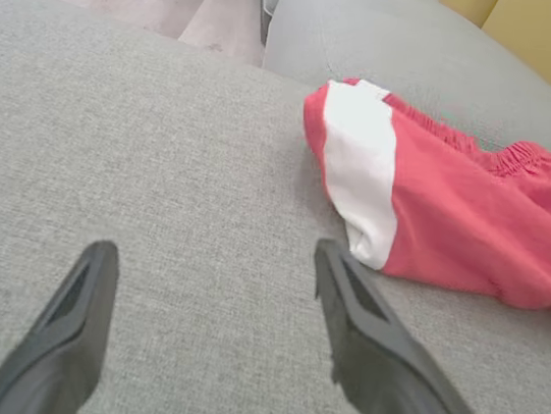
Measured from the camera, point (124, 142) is 24.7 centimeters away.
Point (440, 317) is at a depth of 23.3 centimeters.
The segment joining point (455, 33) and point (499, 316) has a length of 97.2 centimeters.
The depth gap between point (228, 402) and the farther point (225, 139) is 12.4 centimeters.
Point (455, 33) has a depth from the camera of 108.9 centimeters.
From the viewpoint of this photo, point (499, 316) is 25.0 centimeters away.
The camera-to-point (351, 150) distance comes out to 24.4 centimeters.
